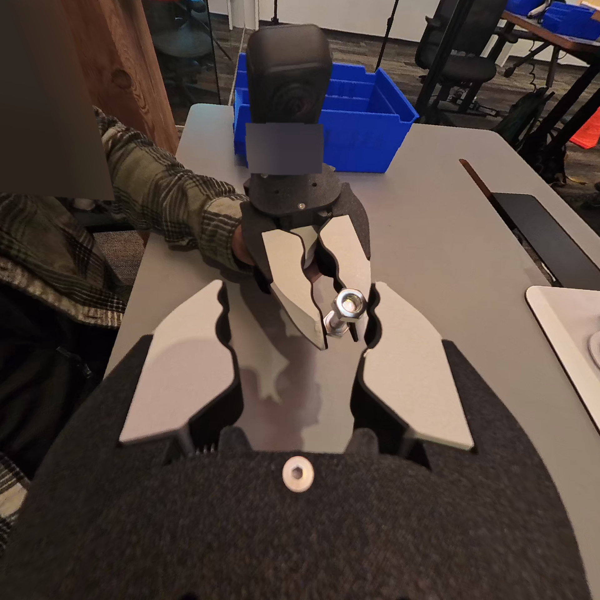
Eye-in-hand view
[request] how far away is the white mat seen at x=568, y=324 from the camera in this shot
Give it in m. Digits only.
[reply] 0.336
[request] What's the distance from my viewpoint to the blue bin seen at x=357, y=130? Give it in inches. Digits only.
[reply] 15.9
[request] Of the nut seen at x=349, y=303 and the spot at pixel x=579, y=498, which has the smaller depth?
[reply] nut seen at x=349, y=303
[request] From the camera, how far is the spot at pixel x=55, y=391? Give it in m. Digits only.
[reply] 0.262
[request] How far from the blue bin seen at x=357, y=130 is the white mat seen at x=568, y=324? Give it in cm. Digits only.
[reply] 41.1
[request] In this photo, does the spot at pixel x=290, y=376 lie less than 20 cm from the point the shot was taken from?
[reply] no
